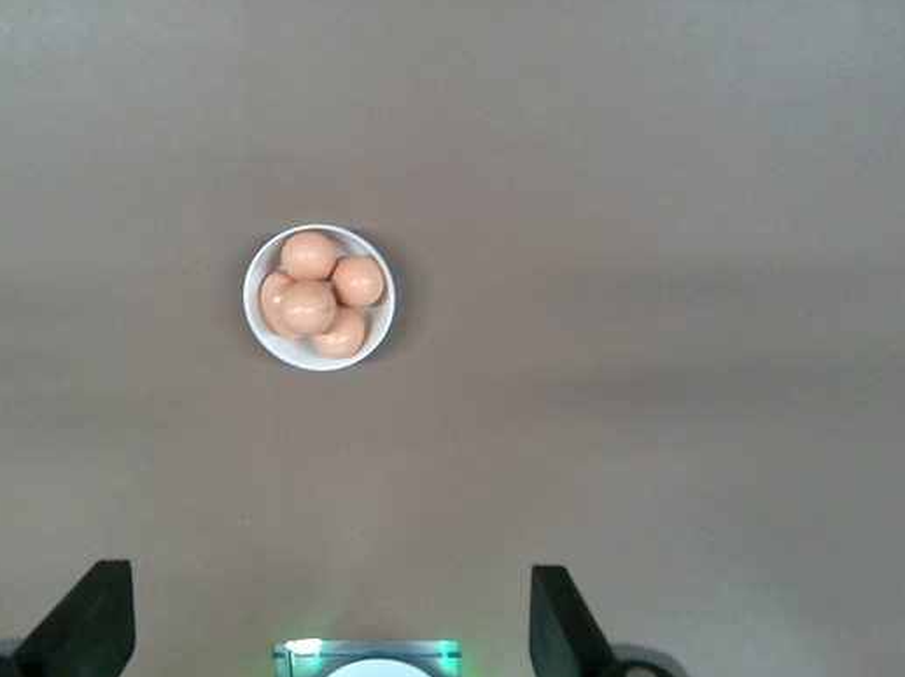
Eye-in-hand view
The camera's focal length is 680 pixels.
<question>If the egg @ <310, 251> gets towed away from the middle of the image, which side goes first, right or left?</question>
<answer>Left</answer>
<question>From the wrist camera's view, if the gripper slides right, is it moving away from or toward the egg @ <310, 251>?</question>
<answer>Away from</answer>
